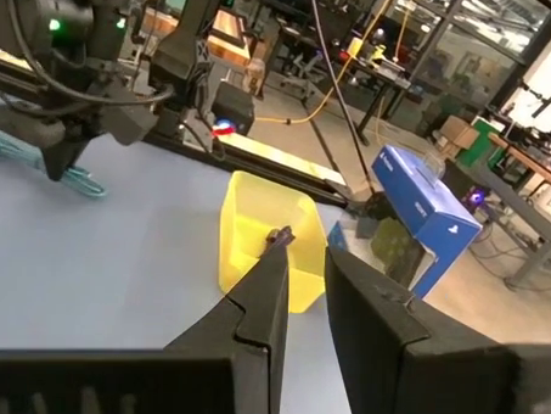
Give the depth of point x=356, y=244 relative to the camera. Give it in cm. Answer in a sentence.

From where the picture was taken, point x=356, y=244 is about 54.6 centimetres away.

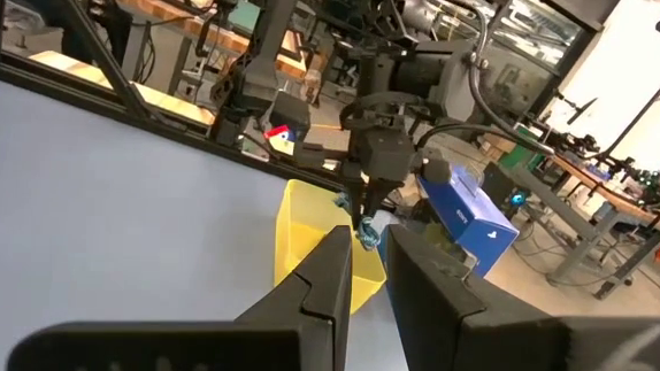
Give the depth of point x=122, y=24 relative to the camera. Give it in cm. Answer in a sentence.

From where the picture was taken, point x=122, y=24 is about 152.0 centimetres away.

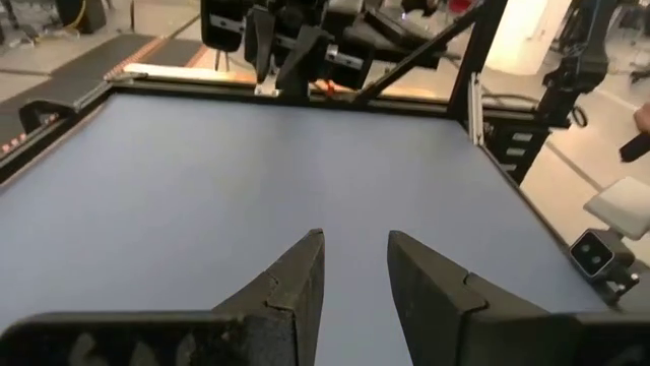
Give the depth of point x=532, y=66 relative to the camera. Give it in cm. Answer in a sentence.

From where the picture was taken, point x=532, y=66 is about 347.6 centimetres away.

